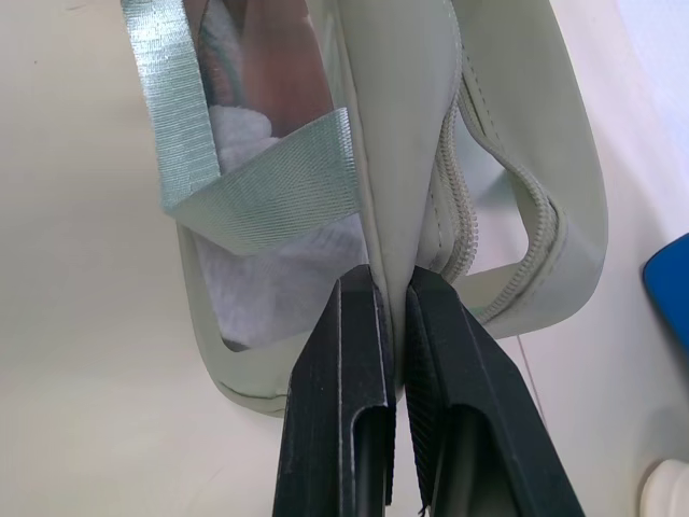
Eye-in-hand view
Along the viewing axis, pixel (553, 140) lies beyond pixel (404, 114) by 0.040m.
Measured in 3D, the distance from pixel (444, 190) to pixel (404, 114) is 0.020m.
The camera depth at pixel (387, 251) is 0.079m.
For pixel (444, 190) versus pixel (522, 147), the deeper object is pixel (522, 147).
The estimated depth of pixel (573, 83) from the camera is 0.134m.
